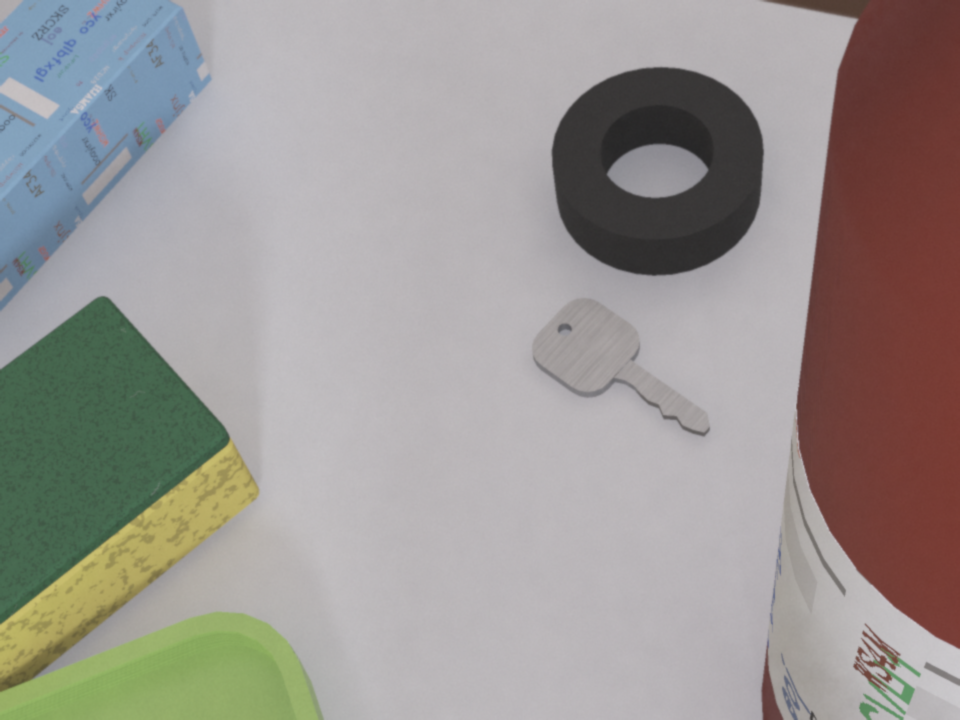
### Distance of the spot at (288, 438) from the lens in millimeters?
453 mm

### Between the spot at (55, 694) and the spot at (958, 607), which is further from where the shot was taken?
the spot at (55, 694)

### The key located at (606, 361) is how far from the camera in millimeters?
449 mm

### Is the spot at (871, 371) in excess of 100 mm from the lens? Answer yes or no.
yes

